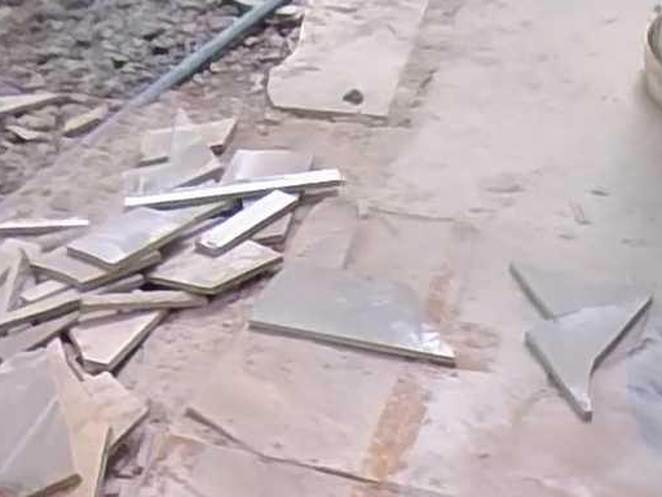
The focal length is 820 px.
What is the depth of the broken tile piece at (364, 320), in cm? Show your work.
Opposite edges: (250, 312), (454, 352)
True size ≈ 19.2 cm
Size in pixels = √((454 - 250)² + (352 - 312)²) = 208 px
Distance = focal length × true size / size in pixels = 820 × 19.2 / 208 = 75.7 cm
